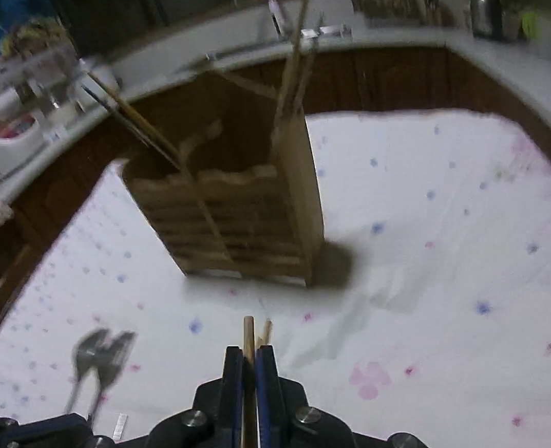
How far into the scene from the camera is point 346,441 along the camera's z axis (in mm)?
60

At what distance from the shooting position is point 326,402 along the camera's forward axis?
176 mm

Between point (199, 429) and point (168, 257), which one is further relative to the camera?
point (168, 257)

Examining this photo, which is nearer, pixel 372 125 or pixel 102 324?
pixel 102 324

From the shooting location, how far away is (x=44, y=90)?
128.3 cm

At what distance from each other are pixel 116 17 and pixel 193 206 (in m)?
2.13

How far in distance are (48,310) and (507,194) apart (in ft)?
1.81

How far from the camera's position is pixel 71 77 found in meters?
1.31

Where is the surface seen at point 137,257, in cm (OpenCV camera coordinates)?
(-15.6, 3.5, 33.5)

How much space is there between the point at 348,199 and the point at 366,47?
0.84 metres

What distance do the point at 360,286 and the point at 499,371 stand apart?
0.13m

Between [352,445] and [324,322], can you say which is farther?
[324,322]

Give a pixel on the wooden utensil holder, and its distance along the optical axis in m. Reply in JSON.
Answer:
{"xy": [239, 220], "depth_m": 0.227}

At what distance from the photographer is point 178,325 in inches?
9.81

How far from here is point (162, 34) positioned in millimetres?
1533

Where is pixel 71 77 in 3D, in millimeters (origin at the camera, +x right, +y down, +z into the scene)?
(-1048, -842, 1314)

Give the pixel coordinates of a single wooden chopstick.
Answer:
[249,328]

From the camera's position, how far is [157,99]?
3.858ft

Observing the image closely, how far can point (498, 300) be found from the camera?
19.5cm
